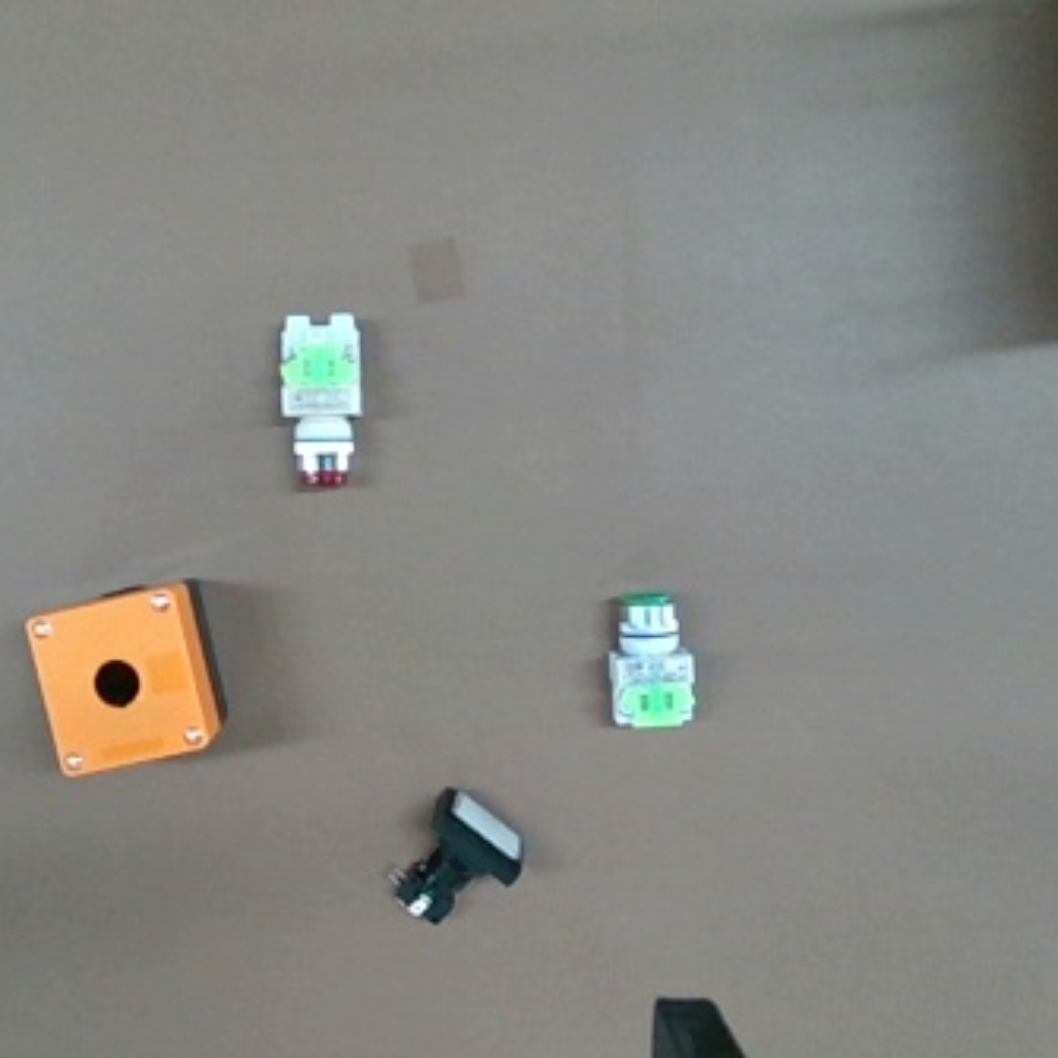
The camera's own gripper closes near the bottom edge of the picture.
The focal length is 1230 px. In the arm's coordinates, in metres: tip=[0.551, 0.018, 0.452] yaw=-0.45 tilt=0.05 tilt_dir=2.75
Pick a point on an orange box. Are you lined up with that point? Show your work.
Orange box: pixel (124, 680)
Spot straight below the gripper: (400, 609)
Offset right in the image ≈ -0.128 m
Offset up in the image ≈ -0.024 m
Image right, in the arm's axes = (cos(yaw), sin(yaw)) = (cos(-0.45), sin(-0.45)) = (0.900, -0.435)
Image up, in the arm's axes = (-sin(yaw), cos(yaw)) = (0.435, 0.900)
Move = offset right · image right + offset up · image up = -0.128 · (0.900, -0.435) + (-0.024) · (0.435, 0.900) = (-0.126, 0.034) m
Target = tip + move = (0.551, 0.018) + (-0.126, 0.034) = (0.425, 0.052) m
Length of the move = √((-0.126)² + 0.034²) = 0.131 m
Lined up (within 0.02 m)? 0.131 ≥ 0.02, so no
